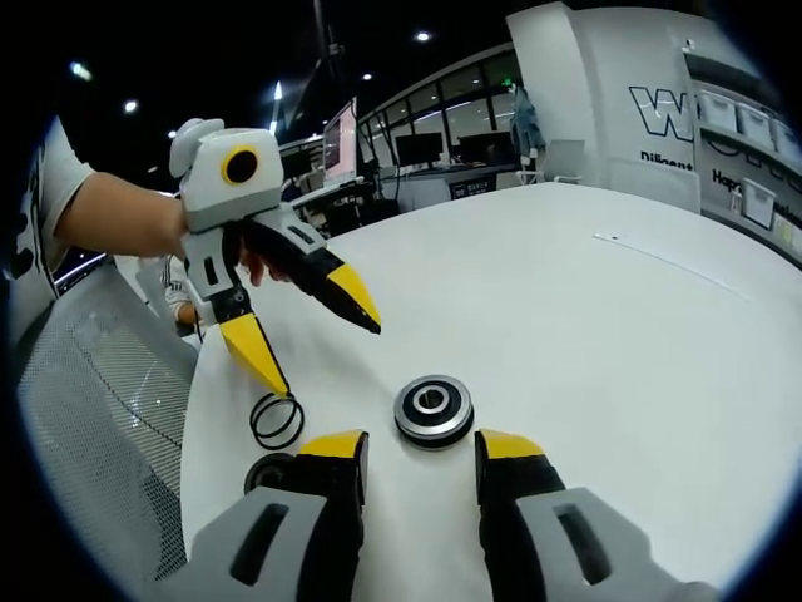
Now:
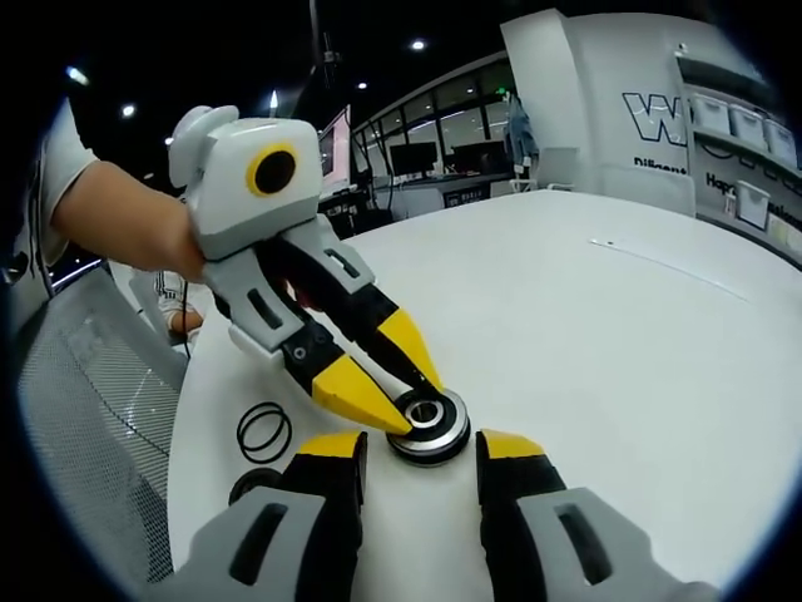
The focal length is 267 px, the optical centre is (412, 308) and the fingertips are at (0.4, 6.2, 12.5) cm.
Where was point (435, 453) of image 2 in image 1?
[441, 437]
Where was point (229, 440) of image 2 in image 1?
[242, 428]
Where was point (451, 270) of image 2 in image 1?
[456, 262]
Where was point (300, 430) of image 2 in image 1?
[311, 417]
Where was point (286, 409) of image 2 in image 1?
[298, 397]
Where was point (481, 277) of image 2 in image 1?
[485, 270]
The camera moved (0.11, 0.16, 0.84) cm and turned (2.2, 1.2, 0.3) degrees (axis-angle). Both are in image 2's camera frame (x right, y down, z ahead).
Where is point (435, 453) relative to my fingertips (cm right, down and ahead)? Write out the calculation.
Match in image 1: (441, 437)
Lens distortion: too large to triangulate
Depth: about 10.9 cm
Right of the camera: about 1.1 cm
Down from the camera: about 6.6 cm
Offset = (right, down, depth) - fingertips = (1.1, 6.6, 10.9) - (0.4, 6.2, 12.5) = (0.7, 0.4, -1.6) cm
Between the fingers? yes
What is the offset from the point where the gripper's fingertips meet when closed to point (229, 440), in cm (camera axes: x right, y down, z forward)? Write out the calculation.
Match in image 1: (242, 428)
Lens distortion: too large to triangulate
Depth: about 13.8 cm
Right of the camera: about -12.9 cm
Down from the camera: about 9.3 cm
Offset = (right, down, depth) - fingertips = (-12.9, 9.3, 13.8) - (0.4, 6.2, 12.5) = (-13.3, 3.1, 1.3) cm
Between the fingers? no
